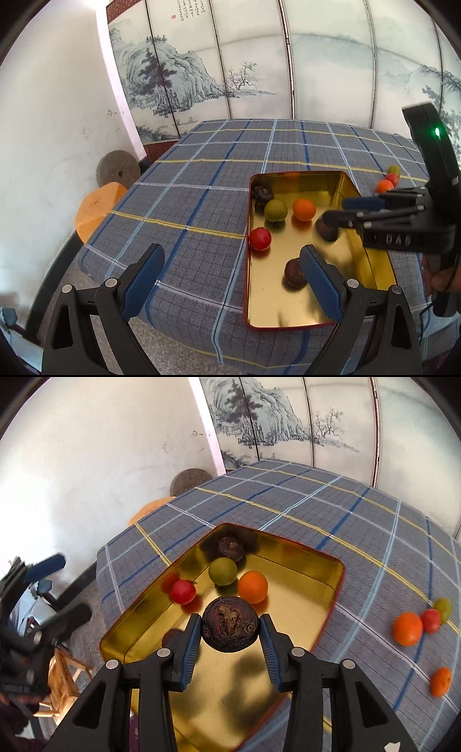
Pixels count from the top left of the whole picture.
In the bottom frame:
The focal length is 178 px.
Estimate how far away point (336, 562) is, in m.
0.162
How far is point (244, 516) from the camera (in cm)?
34.1
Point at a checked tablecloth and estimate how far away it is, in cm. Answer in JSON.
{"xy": [317, 516], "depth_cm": 29.8}
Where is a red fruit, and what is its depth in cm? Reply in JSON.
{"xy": [184, 592], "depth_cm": 20.8}
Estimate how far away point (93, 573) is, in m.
1.387
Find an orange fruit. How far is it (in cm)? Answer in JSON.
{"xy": [252, 587], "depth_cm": 18.9}
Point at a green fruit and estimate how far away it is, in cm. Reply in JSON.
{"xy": [222, 570], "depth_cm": 21.2}
